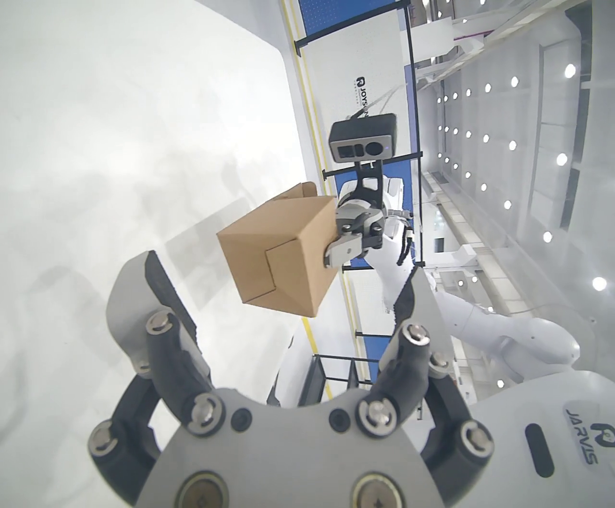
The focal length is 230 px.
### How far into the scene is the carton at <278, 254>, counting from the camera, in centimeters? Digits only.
18.0

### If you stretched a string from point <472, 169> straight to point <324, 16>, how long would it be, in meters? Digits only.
5.163

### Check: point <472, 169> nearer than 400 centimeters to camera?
no

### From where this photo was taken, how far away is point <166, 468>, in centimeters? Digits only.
4.6

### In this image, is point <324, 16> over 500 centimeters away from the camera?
no

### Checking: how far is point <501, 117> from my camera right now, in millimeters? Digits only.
4203

